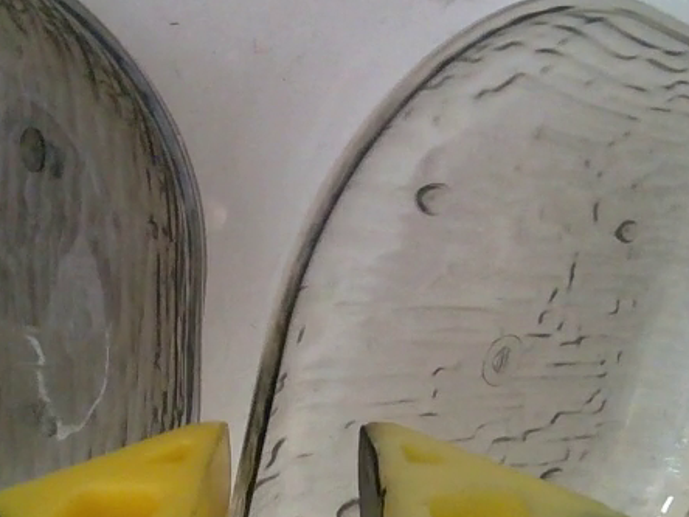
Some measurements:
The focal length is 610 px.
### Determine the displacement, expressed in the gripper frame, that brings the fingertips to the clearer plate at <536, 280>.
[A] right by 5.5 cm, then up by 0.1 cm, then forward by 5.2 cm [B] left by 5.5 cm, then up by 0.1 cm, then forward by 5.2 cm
[A]

